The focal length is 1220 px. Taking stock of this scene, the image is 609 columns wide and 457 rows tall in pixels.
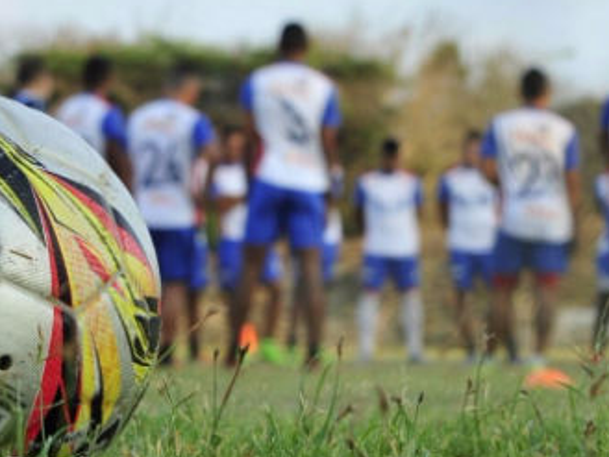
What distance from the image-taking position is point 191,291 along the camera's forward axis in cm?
1106

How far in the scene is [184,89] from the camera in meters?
10.4

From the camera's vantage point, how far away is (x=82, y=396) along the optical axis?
305cm

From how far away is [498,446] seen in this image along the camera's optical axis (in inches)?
133

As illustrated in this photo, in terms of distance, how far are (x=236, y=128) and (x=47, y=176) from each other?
37.3 feet

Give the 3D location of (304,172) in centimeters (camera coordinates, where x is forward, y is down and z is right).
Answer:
(868, -39, 0)

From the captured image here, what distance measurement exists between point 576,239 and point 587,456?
18.2 m

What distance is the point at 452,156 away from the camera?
23.3 meters

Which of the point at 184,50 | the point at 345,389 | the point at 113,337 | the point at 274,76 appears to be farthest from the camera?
the point at 184,50

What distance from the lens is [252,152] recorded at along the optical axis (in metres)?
8.75

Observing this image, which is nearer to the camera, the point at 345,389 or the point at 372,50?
the point at 345,389

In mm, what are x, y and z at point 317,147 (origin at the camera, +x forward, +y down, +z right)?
(8799, -585, 93)

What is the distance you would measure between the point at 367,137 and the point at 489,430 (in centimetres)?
1818

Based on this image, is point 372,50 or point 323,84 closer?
point 323,84

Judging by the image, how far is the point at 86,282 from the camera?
9.99 feet

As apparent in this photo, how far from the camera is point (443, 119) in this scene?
23849mm

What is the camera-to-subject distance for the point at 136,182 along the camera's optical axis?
1022cm

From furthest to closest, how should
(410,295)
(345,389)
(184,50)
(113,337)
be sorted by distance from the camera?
(184,50), (410,295), (345,389), (113,337)

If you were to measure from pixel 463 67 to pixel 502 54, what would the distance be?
122 centimetres

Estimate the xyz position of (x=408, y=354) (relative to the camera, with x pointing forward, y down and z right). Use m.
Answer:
(13.41, 1.38, 1.14)

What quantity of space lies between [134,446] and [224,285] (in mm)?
10505

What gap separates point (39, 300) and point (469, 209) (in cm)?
1071

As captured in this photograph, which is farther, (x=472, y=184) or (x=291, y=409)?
(x=472, y=184)
